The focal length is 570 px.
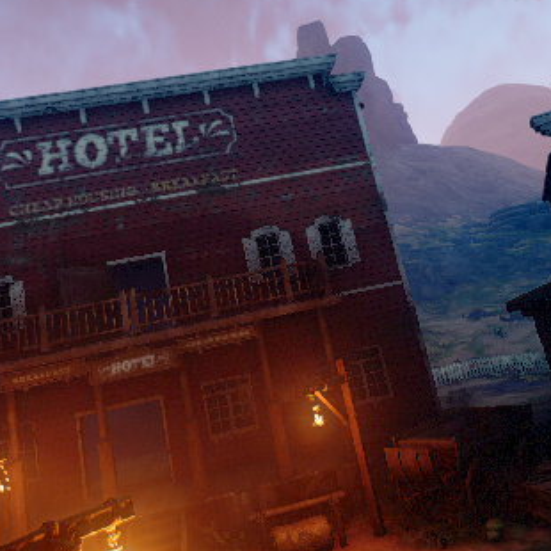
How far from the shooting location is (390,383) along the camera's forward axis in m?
17.5

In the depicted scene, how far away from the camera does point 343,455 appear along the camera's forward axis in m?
15.2

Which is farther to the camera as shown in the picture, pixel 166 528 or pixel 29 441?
pixel 29 441

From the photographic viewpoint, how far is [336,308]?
17639 millimetres

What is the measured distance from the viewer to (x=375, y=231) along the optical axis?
59.4 feet

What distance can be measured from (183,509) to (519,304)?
870 centimetres

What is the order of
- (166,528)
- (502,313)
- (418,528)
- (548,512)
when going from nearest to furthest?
(548,512)
(418,528)
(166,528)
(502,313)

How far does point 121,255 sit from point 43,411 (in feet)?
15.5

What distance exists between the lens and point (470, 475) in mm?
11265

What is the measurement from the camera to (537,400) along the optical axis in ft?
72.3

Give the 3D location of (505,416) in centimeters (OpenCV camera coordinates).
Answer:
(473, 279, 1238)

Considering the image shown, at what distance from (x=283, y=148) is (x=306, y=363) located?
22.2ft

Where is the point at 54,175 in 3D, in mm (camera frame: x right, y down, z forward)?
(-6880, -3185, 17301)

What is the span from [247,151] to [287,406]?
25.7ft

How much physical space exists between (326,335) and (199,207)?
5879mm

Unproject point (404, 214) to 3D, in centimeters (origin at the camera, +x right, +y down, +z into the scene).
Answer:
(1697, -849, 7491)

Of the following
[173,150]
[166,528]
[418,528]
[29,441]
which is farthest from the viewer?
[173,150]

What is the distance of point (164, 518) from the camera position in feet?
44.7

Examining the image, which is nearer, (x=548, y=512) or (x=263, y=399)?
(x=548, y=512)

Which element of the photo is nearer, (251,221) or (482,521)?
(482,521)

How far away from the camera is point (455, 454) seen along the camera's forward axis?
1142 centimetres

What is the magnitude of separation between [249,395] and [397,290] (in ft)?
17.9

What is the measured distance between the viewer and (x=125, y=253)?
17.2m
